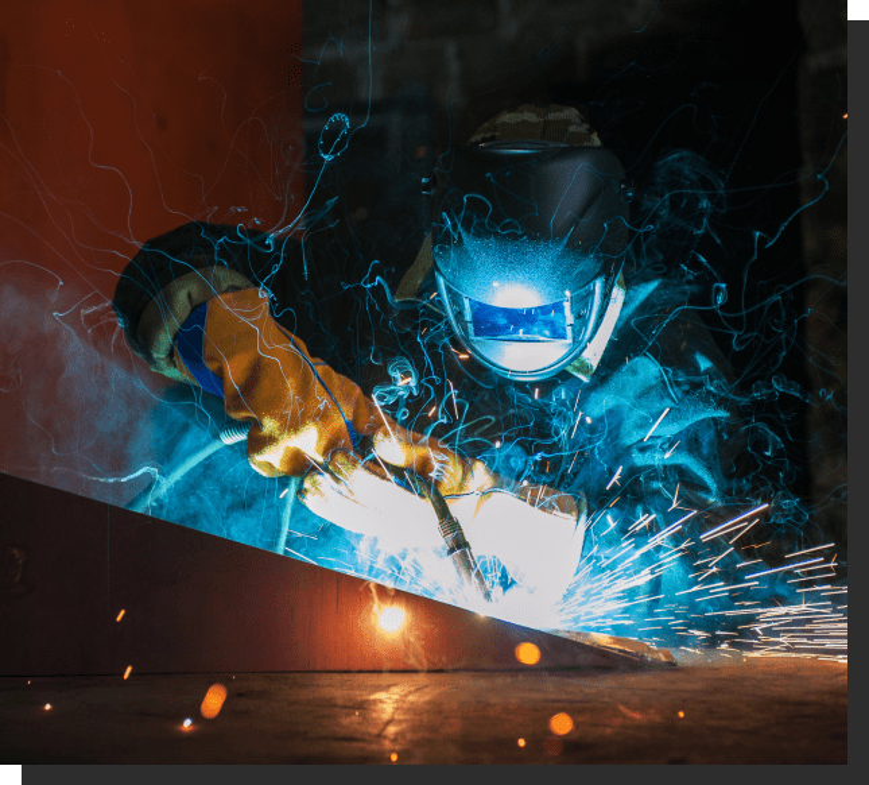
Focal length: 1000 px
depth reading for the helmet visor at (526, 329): 119 centimetres
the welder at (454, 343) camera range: 135 centimetres
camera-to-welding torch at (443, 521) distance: 113 centimetres
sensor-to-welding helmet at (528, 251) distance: 117 centimetres
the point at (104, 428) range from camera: 126 centimetres
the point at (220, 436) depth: 131 centimetres
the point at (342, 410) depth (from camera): 126 centimetres
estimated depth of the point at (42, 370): 124 centimetres
